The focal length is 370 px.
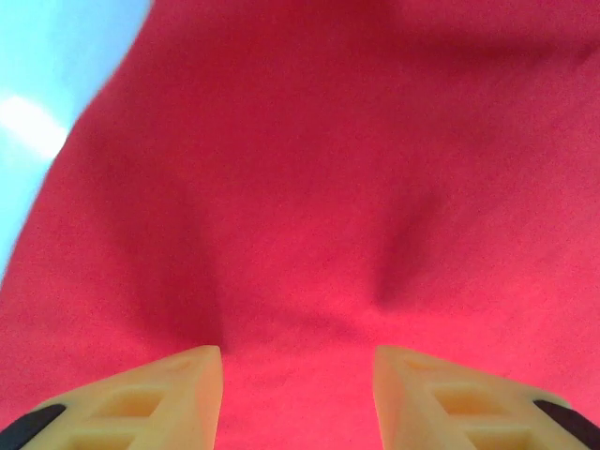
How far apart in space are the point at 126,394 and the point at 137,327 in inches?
1.24

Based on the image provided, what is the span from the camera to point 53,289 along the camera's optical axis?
9.1 centimetres

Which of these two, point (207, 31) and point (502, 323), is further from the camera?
point (502, 323)

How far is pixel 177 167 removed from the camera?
80 mm

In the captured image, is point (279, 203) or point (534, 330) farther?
point (534, 330)

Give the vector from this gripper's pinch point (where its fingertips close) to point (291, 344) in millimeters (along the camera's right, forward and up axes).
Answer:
(-2, 16, 0)

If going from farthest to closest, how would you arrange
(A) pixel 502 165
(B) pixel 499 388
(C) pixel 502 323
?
(C) pixel 502 323 > (A) pixel 502 165 > (B) pixel 499 388

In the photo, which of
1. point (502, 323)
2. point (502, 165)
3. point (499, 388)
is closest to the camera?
point (499, 388)

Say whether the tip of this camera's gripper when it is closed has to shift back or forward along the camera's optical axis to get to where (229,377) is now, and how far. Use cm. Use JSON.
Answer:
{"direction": "forward", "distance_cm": 1.9}

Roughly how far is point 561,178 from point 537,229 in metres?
0.01

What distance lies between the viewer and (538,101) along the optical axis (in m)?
0.08

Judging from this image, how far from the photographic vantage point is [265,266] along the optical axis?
9.5 cm

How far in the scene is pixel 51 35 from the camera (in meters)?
0.07

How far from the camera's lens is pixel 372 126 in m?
0.08

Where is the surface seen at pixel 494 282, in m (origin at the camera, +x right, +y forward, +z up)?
(0.058, 0.106, -0.016)

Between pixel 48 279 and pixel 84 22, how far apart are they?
60 mm

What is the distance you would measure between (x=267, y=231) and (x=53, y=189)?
0.05 meters

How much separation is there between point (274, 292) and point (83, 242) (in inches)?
1.89

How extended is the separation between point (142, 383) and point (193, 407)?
1.1 cm

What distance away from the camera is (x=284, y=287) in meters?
0.10

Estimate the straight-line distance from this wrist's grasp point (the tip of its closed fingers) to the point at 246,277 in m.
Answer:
0.03

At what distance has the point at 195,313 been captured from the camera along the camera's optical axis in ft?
0.33

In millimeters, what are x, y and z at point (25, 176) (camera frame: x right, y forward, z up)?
(-57, 78, 11)

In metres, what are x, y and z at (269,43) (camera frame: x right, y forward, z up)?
(-0.005, 0.071, 0.035)

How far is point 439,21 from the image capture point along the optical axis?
0.238 ft

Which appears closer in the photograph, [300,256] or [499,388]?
[499,388]

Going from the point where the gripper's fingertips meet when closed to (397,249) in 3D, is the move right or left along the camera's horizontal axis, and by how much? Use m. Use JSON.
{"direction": "right", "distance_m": 0.026}
